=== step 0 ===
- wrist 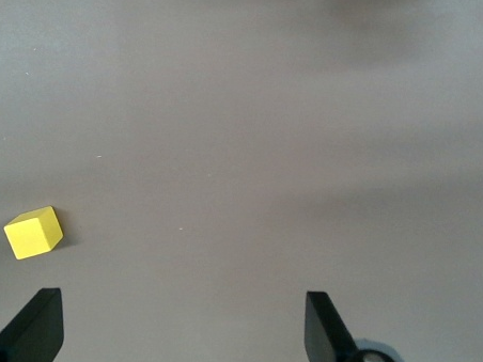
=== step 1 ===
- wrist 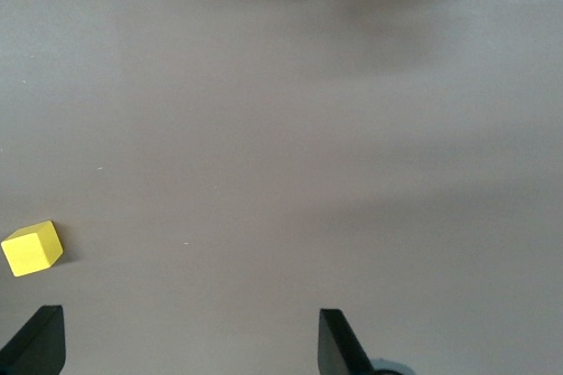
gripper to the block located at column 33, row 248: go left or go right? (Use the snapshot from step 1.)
Left.
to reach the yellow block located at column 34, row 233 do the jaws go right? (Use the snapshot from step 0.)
Nope.
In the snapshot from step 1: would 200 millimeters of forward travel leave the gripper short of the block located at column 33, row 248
Yep.
